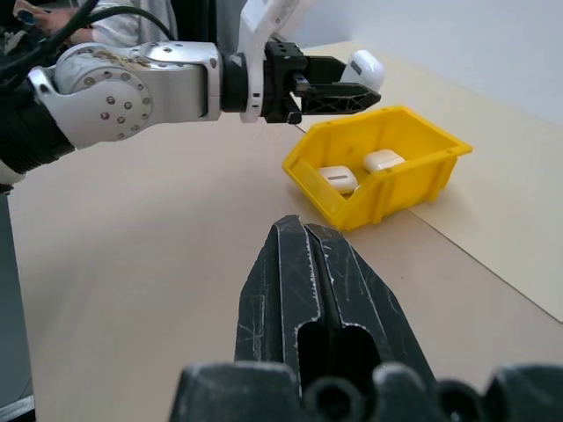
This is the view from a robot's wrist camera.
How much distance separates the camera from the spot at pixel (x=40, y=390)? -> approximately 0.241 m
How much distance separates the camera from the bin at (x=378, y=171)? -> approximately 0.330 m
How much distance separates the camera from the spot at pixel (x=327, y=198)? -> approximately 0.351 m
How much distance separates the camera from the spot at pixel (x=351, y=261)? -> approximately 0.071 m
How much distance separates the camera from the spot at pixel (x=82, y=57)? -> approximately 0.229 m
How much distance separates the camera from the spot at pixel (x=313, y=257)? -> approximately 0.072 m
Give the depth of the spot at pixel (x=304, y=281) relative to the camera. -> approximately 0.065 m
